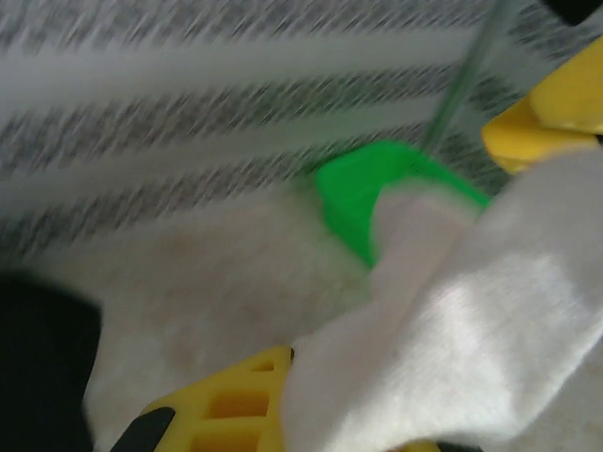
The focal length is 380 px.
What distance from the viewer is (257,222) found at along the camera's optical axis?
2.211 feet

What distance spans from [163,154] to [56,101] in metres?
0.146

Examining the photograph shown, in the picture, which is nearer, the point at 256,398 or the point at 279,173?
the point at 256,398

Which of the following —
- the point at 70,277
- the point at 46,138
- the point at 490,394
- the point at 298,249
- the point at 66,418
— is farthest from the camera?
the point at 298,249

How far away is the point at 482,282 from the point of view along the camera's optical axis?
67 millimetres

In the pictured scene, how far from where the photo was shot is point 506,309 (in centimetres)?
6.5

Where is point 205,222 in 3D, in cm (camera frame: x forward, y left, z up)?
(64.8, 16.3, 0.6)

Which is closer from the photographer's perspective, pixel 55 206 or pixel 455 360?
pixel 455 360

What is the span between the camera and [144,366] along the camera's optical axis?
469mm

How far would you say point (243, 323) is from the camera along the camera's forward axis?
0.537 meters

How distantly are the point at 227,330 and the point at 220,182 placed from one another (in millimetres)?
235

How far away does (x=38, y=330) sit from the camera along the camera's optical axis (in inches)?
16.40

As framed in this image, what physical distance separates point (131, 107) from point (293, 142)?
0.922ft

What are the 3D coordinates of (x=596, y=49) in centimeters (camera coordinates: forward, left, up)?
(13.7, -10.4, 6.3)

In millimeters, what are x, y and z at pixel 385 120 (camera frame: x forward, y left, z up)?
(763, -166, 210)

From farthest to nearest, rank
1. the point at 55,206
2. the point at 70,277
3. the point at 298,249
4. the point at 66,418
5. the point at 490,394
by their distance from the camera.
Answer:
the point at 298,249
the point at 70,277
the point at 55,206
the point at 66,418
the point at 490,394

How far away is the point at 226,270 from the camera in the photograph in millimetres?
593

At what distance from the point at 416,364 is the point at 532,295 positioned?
0.94 inches

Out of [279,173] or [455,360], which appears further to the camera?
[279,173]

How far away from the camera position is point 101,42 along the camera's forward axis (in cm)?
38.1

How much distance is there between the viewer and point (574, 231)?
0.070m

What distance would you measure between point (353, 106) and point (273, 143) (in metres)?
0.165

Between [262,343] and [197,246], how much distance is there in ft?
0.627
